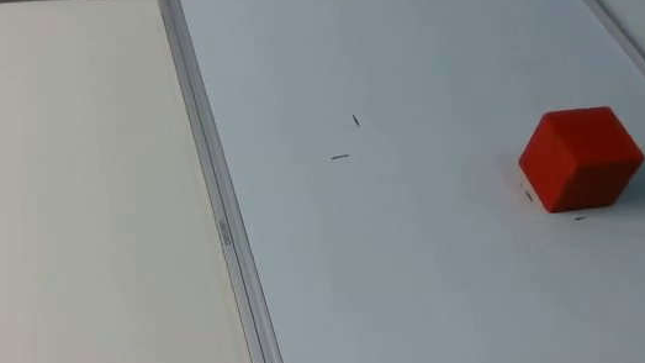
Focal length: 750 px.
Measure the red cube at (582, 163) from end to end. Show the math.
Actual size: about 7.9 cm
Edges: (548, 112), (609, 204)
Size in the image = sqrt((609 - 548)^2 + (204 - 112)^2) = 110 px
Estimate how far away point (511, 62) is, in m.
0.625
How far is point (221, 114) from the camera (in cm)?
56.6
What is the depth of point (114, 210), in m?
0.510
